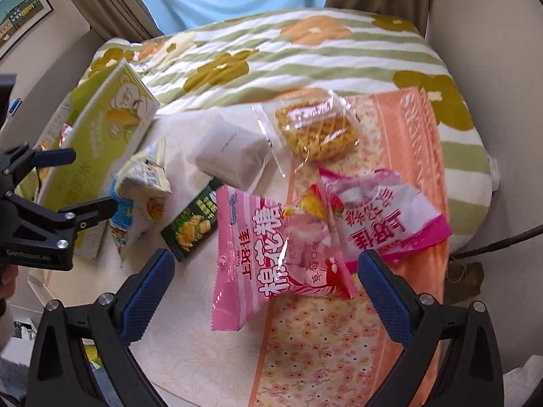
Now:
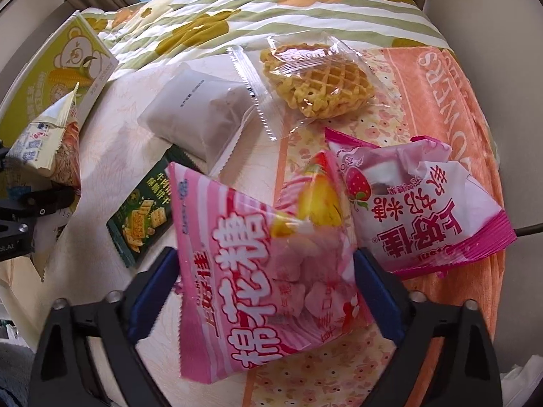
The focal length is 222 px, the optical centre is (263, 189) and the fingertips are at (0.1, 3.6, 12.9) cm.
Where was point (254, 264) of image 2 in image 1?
[275, 230]
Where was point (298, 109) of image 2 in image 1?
[301, 154]
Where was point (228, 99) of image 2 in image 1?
[254, 148]
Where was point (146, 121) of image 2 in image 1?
[194, 159]
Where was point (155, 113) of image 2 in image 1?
[202, 155]
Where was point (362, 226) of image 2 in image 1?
[341, 230]
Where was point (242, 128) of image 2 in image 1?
[264, 167]
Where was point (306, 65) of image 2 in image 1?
[306, 122]
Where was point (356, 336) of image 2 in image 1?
[341, 309]
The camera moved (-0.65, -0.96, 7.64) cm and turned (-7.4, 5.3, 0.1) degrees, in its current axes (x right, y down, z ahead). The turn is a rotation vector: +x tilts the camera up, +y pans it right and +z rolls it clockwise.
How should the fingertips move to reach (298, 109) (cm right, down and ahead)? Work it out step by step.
In image 1: (301, 154)
Lens distortion: too large to triangulate
Depth ≈ 14.5 cm
Right of the camera ≈ 2.4 cm
Down from the camera ≈ -5.5 cm
Offset = (right, down, depth) − fingertips = (2.4, -5.5, 14.5) − (0.1, 3.6, 12.9) = (2.3, -9.1, 1.6) cm
Between the fingers? no
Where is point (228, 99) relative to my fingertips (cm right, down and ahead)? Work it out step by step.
In image 1: (254, 148)
Lens distortion: too large to triangulate
Depth ≈ 14.7 cm
Right of the camera ≈ -2.5 cm
Down from the camera ≈ -6.4 cm
Offset = (right, down, depth) − fingertips = (-2.5, -6.4, 14.7) − (0.1, 3.6, 12.9) = (-2.6, -10.0, 1.8) cm
Between the fingers? no
